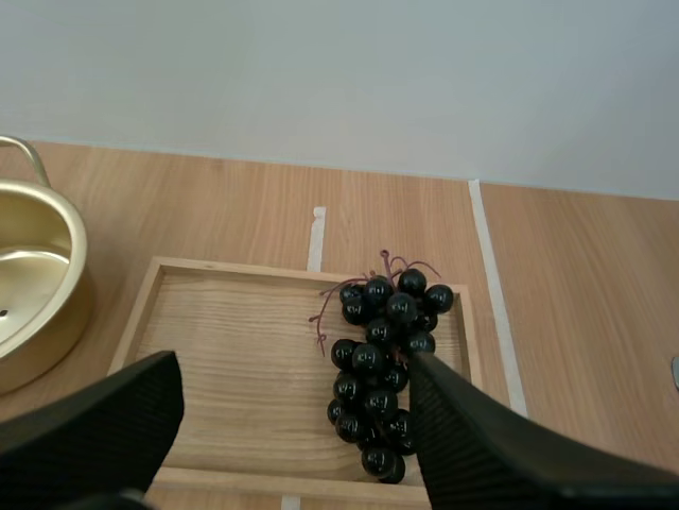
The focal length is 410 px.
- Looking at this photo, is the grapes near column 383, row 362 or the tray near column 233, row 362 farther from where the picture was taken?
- the tray
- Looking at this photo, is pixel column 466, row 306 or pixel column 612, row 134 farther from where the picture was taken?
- pixel column 612, row 134
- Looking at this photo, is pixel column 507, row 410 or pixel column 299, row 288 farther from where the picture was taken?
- pixel column 299, row 288
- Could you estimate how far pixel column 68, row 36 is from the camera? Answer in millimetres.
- 336mm
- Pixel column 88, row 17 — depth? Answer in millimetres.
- 323mm
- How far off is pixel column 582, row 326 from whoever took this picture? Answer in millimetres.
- 353mm
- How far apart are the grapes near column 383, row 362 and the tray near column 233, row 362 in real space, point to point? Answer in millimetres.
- 115mm
